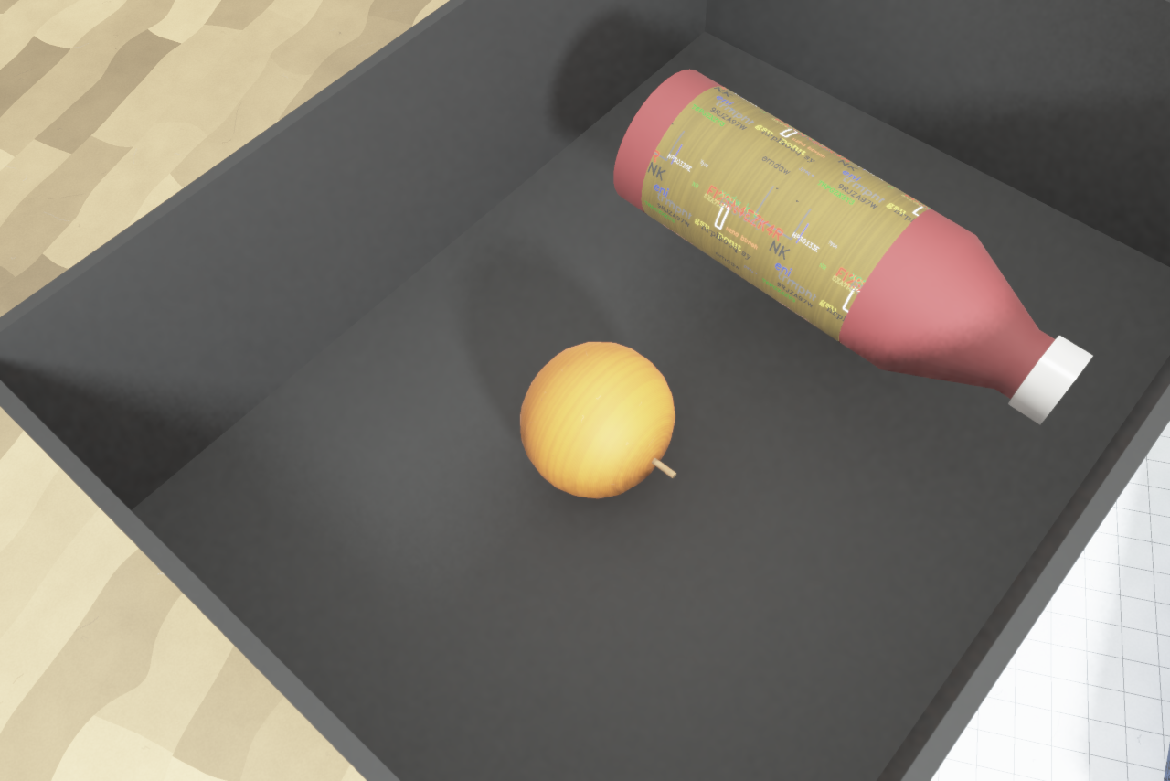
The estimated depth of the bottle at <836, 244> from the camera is 367 mm.
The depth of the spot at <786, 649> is 379 mm.
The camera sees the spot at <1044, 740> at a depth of 361 mm.
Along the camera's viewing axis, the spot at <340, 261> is 437 mm out.
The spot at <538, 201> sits 506 mm from the camera.
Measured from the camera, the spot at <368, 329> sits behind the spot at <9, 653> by 73 mm.
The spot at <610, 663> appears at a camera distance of 379 mm.
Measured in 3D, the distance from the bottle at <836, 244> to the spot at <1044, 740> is 191 mm.
